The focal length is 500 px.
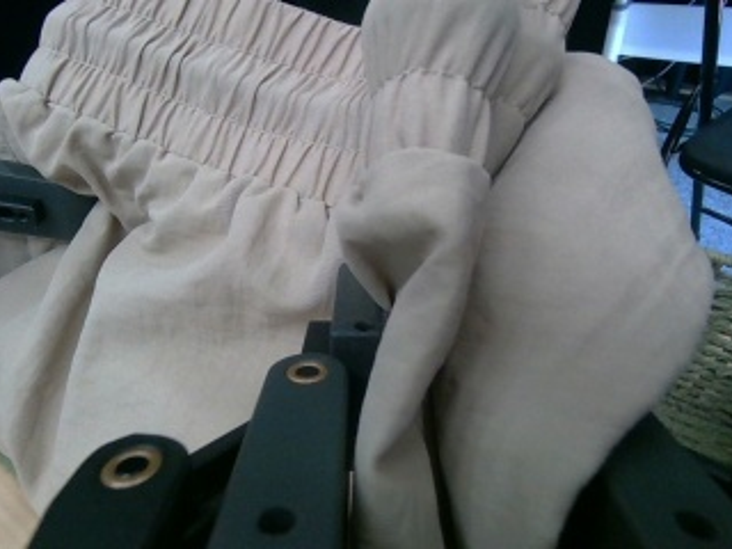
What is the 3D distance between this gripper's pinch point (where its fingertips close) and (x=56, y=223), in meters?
0.114

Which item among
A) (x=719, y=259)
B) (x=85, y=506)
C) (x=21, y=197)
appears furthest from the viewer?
(x=719, y=259)

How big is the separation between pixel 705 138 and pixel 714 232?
49.6cm

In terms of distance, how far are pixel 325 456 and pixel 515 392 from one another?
0.024 metres

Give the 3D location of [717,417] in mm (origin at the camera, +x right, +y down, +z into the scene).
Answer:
(208, 85, 292)

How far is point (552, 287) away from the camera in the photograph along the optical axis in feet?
0.199

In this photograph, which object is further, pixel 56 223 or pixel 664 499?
pixel 56 223

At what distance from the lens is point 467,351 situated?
65 millimetres

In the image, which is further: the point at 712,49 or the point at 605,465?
the point at 712,49

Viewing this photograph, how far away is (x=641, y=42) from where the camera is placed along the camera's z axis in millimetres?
1537

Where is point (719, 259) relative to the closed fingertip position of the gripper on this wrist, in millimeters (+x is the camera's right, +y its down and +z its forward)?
(162, -14, 126)

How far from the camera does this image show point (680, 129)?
0.856 meters

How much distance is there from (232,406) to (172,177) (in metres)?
0.053

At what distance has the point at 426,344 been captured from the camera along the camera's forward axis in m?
0.062

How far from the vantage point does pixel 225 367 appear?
0.114 meters

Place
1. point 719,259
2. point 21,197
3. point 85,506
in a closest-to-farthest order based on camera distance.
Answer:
point 85,506 < point 21,197 < point 719,259

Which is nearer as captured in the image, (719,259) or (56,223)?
(56,223)

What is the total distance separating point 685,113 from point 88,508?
1024mm

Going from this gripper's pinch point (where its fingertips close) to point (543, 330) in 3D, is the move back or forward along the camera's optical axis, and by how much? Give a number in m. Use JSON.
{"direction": "back", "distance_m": 0.052}

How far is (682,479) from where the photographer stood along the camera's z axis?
5.6 cm

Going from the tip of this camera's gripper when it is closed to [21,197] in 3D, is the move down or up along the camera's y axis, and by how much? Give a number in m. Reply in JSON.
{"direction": "up", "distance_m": 0.029}

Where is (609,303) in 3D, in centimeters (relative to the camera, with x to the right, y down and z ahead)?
(2.8, 0.3, 5.8)

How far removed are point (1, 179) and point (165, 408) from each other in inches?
3.47

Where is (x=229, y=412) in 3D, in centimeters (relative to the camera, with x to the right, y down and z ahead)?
(-3.0, 3.0, 10.9)

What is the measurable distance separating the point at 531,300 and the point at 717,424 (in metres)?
0.309

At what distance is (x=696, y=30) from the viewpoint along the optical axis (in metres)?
1.465

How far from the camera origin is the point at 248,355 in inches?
4.42
